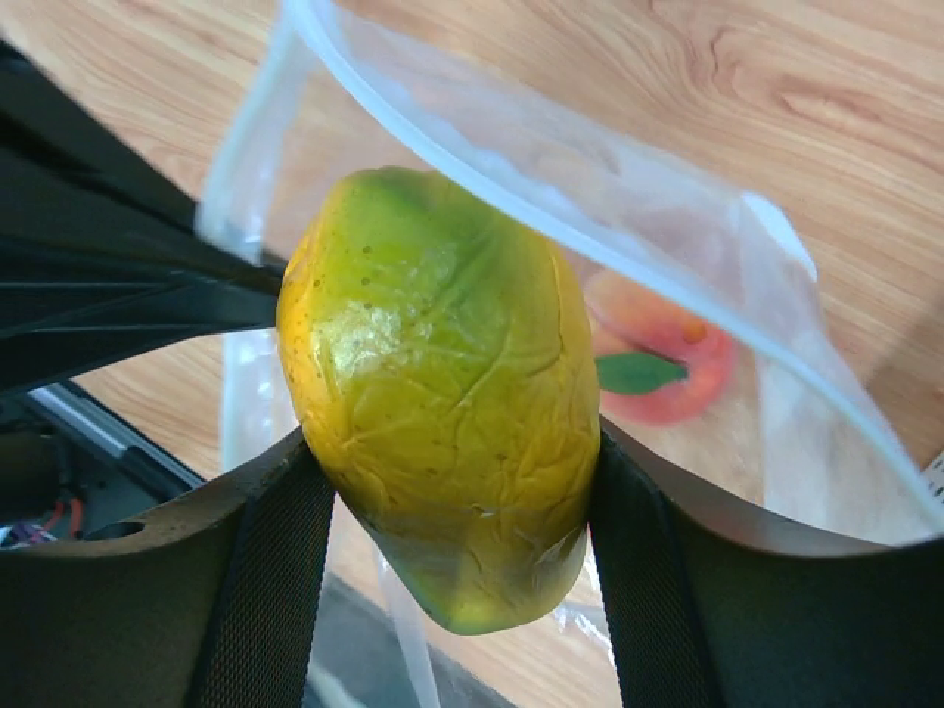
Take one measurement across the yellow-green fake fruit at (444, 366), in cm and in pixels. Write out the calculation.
Real span ≈ 9.9 cm
Edges: (360, 172), (550, 610)
Span in the image = √((550 - 360)² + (610 - 172)²) = 477 px
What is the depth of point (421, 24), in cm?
33.0
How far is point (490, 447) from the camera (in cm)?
9.6
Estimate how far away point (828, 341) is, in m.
0.281
